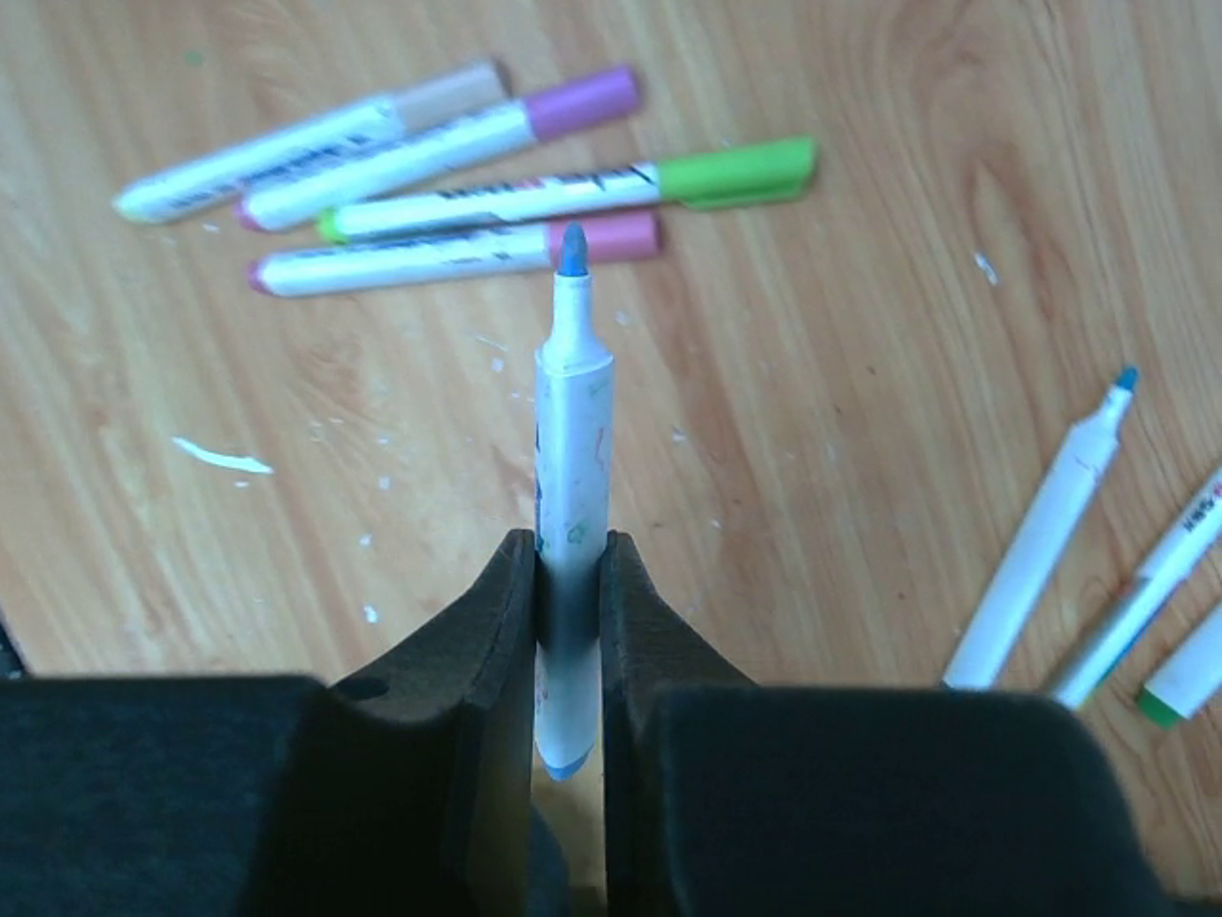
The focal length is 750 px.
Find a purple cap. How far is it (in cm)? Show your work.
Position in the image: (600, 96)
Edges: (529, 120), (635, 85)
Apparent size = sqrt((635 - 529)**2 + (120 - 85)**2) = 112 px
Actual size ~ 3.0 cm
Depth = focal length * actual size / apparent size = 750 * 3.0 / 112 = 20.1 cm
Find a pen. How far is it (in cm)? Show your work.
Position in the image: (757, 172)
Edges: (324, 238), (813, 164)
Apparent size = sqrt((813 - 324)**2 + (238 - 164)**2) = 495 px
Actual size ~ 14.0 cm
Depth = focal length * actual size / apparent size = 750 * 14.0 / 495 = 21.2 cm
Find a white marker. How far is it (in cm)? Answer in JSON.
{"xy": [1093, 440], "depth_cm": 20.4}
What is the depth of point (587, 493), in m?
0.12
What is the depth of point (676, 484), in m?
0.23
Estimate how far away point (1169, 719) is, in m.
0.21
